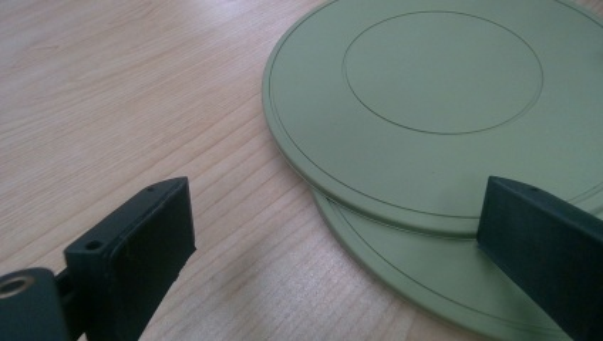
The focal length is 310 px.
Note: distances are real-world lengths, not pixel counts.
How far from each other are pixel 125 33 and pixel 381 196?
8.49 inches

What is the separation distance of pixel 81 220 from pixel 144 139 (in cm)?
4.7

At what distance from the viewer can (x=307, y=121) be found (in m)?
0.12

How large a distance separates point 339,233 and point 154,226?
6.3 centimetres

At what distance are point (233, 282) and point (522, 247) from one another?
0.09 metres

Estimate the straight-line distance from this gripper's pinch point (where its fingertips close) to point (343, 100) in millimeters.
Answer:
39

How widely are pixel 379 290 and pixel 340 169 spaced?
0.04 meters

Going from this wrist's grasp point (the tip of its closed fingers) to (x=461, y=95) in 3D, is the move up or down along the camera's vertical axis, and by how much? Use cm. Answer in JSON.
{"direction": "up", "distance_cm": 3.9}

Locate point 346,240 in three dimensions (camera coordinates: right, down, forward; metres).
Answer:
(0.016, 0.025, 0.109)

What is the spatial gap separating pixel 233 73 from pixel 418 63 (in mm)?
100

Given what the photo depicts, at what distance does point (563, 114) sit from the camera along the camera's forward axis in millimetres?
107

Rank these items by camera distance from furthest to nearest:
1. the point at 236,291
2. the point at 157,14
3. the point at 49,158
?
the point at 157,14 → the point at 49,158 → the point at 236,291

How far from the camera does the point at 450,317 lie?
9.1 cm

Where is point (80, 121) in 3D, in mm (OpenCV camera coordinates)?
(-124, -28, 171)

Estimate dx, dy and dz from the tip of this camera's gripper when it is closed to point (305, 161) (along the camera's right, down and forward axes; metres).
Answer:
(-0.008, -0.011, 0.008)

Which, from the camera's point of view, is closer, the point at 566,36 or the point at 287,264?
the point at 287,264

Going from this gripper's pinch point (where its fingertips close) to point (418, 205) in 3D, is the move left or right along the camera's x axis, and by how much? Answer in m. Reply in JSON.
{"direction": "right", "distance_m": 0.026}

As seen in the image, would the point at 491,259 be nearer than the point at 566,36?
Yes

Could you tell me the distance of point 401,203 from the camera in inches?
3.81

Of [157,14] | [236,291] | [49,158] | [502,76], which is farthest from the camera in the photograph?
[157,14]

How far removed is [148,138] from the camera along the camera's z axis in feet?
0.52

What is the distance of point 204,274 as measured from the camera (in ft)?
0.38

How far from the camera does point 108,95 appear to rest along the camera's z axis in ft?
0.59

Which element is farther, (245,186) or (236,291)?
(245,186)

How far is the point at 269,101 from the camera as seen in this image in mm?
133

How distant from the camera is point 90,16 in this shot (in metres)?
0.24

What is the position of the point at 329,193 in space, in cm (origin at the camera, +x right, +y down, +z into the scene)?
(1.0, 0.9, 11.5)
